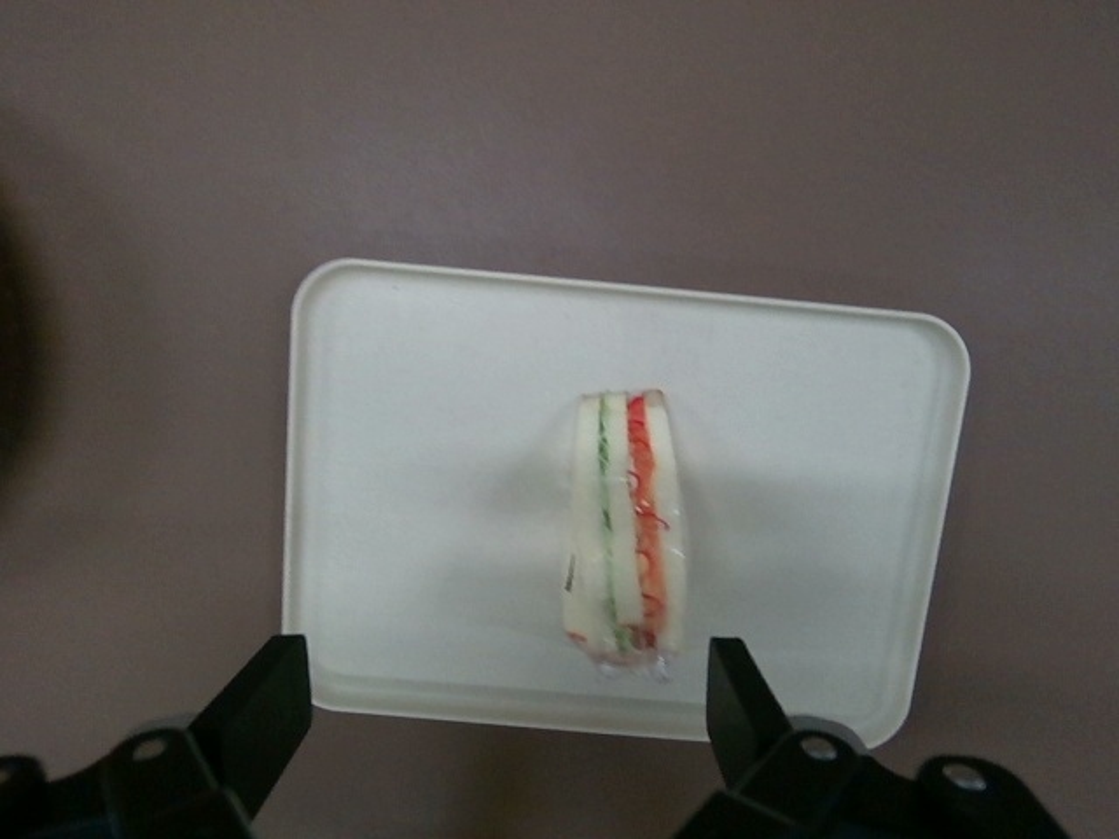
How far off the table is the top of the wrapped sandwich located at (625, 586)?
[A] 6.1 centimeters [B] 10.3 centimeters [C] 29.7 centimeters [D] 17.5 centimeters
B
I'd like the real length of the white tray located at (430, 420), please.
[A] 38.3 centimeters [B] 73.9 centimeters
A
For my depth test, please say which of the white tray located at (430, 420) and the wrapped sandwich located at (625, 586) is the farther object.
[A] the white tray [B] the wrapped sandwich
A
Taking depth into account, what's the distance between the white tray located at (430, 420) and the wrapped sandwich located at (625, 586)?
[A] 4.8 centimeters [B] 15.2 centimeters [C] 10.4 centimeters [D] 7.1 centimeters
B
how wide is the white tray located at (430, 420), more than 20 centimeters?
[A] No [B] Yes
B
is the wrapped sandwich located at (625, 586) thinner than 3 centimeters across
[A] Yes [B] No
B
